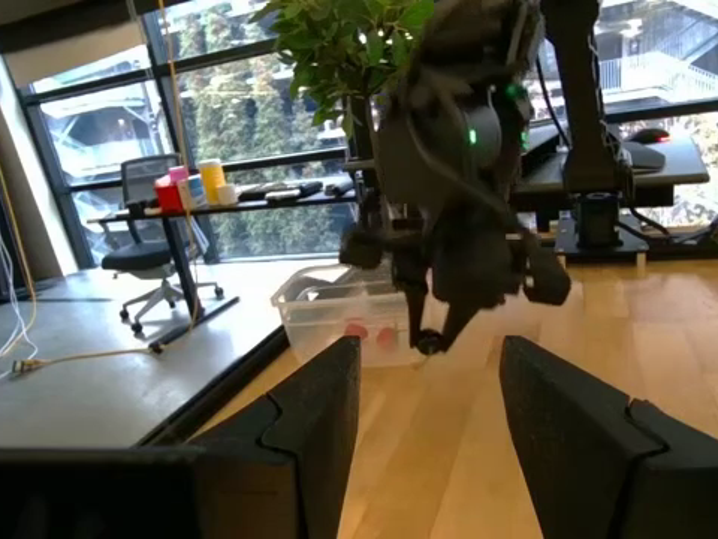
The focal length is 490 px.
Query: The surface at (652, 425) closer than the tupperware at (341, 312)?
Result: yes
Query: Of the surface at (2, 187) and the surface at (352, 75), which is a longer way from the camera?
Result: surface at (2, 187)
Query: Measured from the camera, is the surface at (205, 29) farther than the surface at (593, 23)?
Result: yes
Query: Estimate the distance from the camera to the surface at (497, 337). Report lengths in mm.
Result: 530
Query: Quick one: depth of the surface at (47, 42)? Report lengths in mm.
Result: 3720
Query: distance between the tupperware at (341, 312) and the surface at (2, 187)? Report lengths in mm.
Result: 4378
